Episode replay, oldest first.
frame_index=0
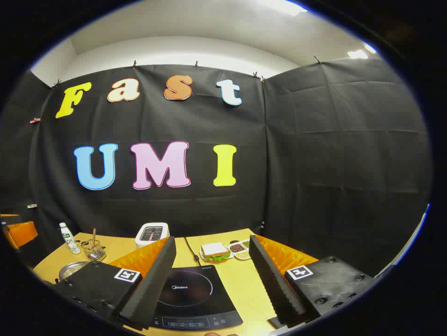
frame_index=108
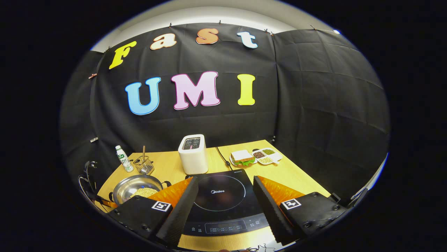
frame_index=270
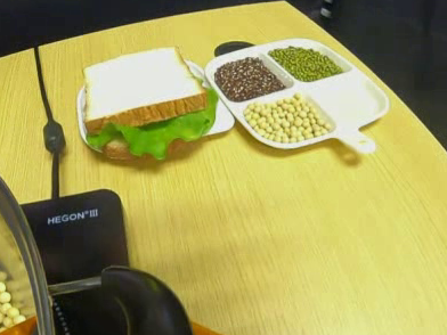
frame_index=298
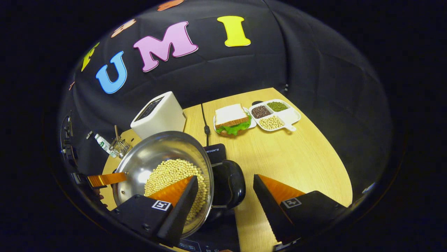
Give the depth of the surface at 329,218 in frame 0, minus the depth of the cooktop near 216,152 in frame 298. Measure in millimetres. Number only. 428
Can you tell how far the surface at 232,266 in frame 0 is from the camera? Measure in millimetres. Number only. 484
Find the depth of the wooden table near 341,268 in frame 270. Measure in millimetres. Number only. 230
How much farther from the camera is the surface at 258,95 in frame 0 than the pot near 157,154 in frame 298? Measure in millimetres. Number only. 978
